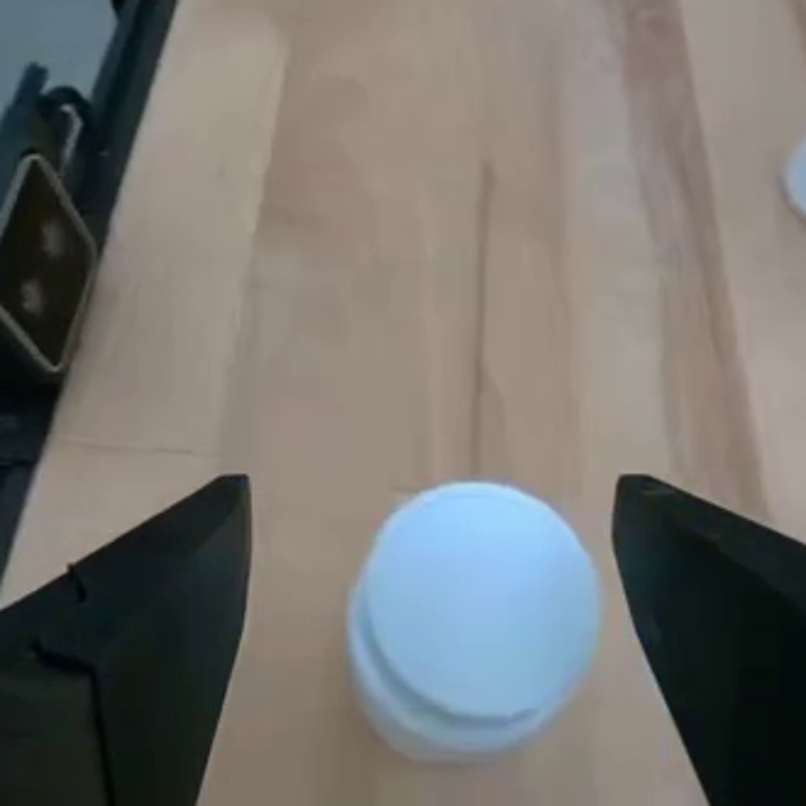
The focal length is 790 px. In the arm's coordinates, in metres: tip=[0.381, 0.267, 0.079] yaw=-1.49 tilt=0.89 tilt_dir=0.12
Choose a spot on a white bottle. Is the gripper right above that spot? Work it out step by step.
White bottle: pixel (477, 616)
Spot straight below the gripper: (429, 543)
Offset right in the picture ~ 0.007 m
Offset up in the picture ~ -0.012 m
Picture right, in the arm's axes = (cos(yaw), sin(yaw)) = (cos(-1.49), sin(-1.49)) = (0.081, -0.997)
Picture up, in the arm's axes = (-sin(yaw), cos(yaw)) = (0.997, 0.081)
Move = offset right * picture right + offset up * picture up = 0.007 * (0.081, -0.997) + (-0.012) * (0.997, 0.081) = (-0.011, -0.008) m
Target = tip + move = (0.381, 0.267) + (-0.011, -0.008) = (0.370, 0.259) m
Distance to move = sqrt((-0.011)**2 + (-0.008)**2) = 0.014 m
Lined up (within 0.02 m)? 0.014 < 0.02, so yes
